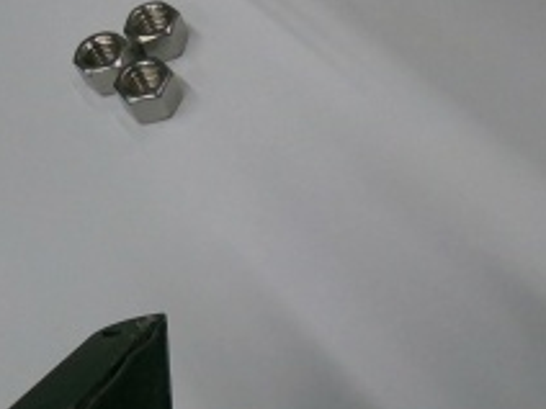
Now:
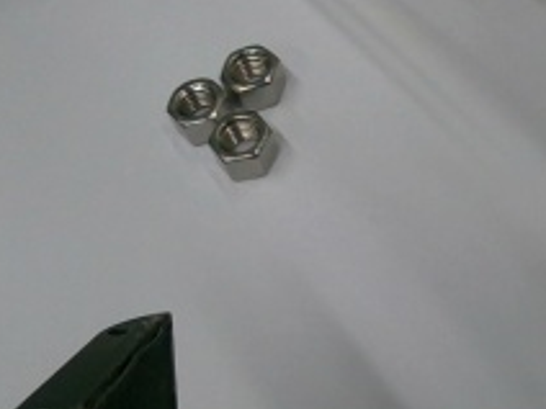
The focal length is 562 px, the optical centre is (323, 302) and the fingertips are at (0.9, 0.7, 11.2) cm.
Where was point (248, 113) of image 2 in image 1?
[151, 59]
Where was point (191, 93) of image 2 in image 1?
[97, 47]
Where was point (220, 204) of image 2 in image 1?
[129, 149]
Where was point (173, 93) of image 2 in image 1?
[80, 45]
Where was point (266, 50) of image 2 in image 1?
[166, 4]
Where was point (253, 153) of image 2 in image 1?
[155, 93]
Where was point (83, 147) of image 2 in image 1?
out of view
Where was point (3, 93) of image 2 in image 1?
out of view
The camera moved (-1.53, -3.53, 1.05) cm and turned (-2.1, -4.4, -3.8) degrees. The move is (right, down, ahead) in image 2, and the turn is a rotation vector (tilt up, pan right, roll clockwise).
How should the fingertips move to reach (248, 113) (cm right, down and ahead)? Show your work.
In image 1: (151, 59)
Lens distortion: small
Without the rotation = (151, 59) rotated by (2.1, 4.4, 3.8) degrees = (212, 30)
Disparity in y = 30 − 113 = -83 px
Pixels from centre = 30 − 302 = -272 px
Depth = (focal length × move down − pixels from centre × move ahead) ÷ disparity = (562 × (-3.53) − (-272) × 1.05) ÷ (-83) = (-1983.86 − (-285.6)) ÷ (-83) = -1698.26 ÷ (-83) = 20.5 cm
Right of the camera = (x − centre x) × depth ÷ focal length = (248 − 323) × 20.5 ÷ 562 = -2.7 cm
Down from the camera = (y − centre y) × depth ÷ focal length = (113 − 302) × 20.5 ÷ 562 = -6.9 cm
From the fingertips = (right, down, depth) − fingertips = (-2.7, -6.9, 20.5) − (0.9, 0.7, 11.2) = (-3.6, -7.6, 9.3) cm
Between the fingers? no
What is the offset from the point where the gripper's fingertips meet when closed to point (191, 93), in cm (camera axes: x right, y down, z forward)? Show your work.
In image 1: (97, 47)
Lens distortion: small
Without the rotation = (97, 47) rotated by (2.1, 4.4, 3.8) degrees = (160, 16)
Disparity in y = 16 − 93 = -77 px
Pixels from centre = 16 − 302 = -286 px
Depth = (focal length × move down − pixels from centre × move ahead) ÷ disparity = (562 × (-3.53) − (-286) × 1.05) ÷ (-77) = (-1983.86 − (-300.3)) ÷ (-77) = -1683.56 ÷ (-77) = 21.9 cm
Right of the camera = (x − centre x) × depth ÷ focal length = (191 − 323) × 21.9 ÷ 562 = -5.1 cm
Down from the camera = (y − centre y) × depth ÷ focal length = (93 − 302) × 21.9 ÷ 562 = -8.1 cm
From the fingertips = (right, down, depth) − fingertips = (-5.1, -8.1, 21.9) − (0.9, 0.7, 11.2) = (-6.0, -8.8, 10.7) cm
Between the fingers? no
